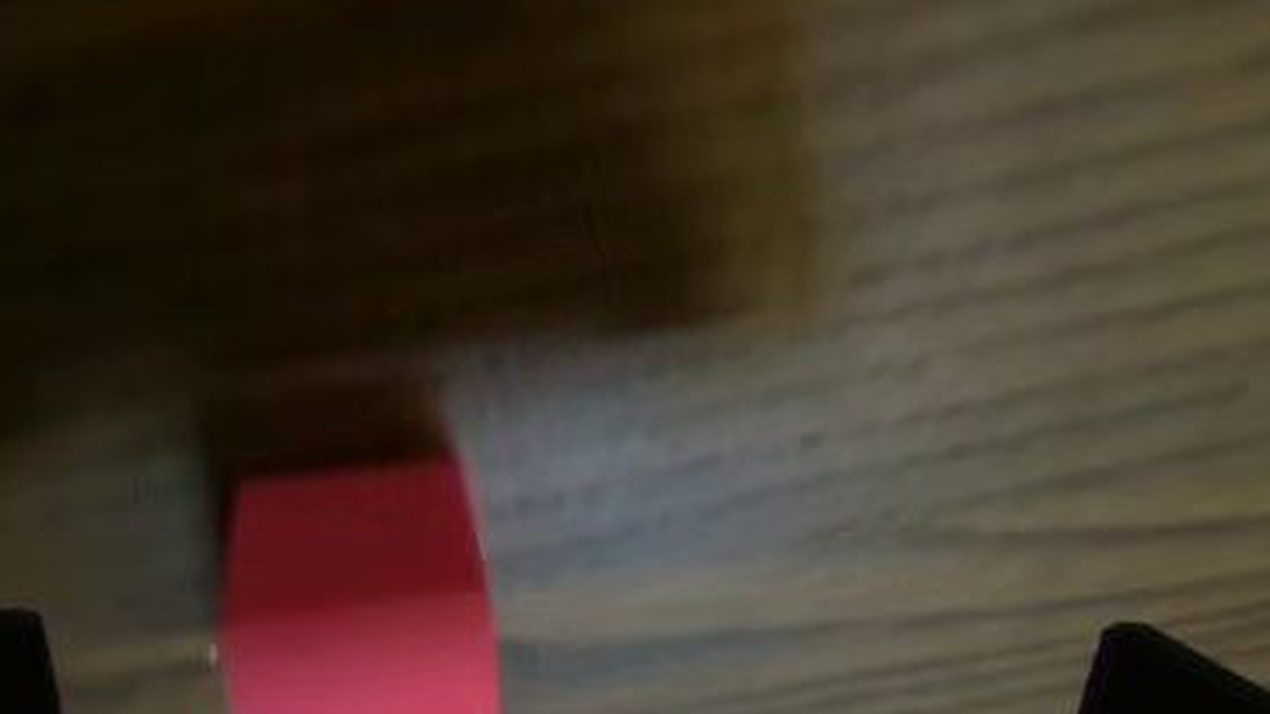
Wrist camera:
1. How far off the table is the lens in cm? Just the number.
11.3
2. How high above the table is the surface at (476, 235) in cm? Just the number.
0.0
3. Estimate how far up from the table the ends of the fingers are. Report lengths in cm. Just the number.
3.8
